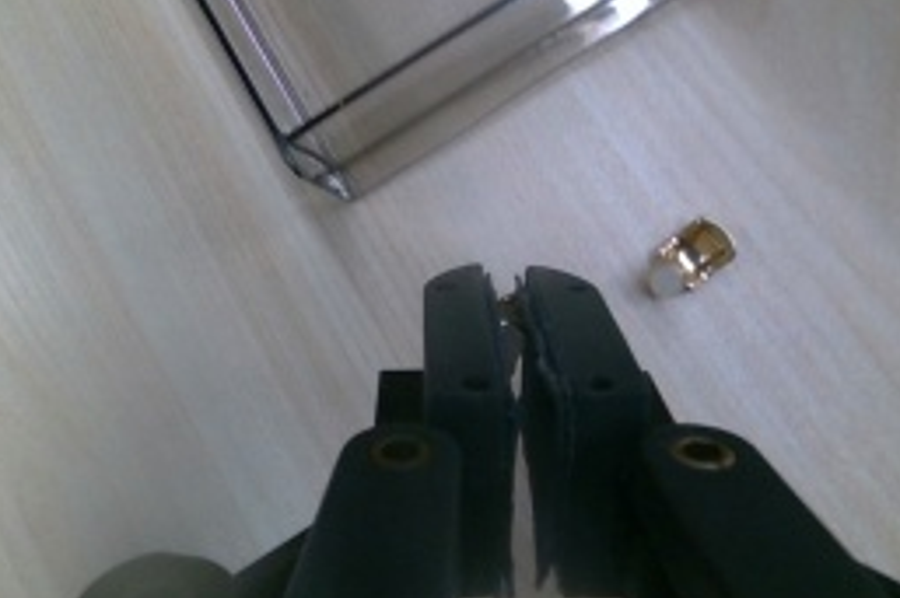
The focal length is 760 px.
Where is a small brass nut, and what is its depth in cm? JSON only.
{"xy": [698, 253], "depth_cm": 13.2}
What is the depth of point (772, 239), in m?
0.134
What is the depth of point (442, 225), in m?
0.141
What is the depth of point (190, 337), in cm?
14.5
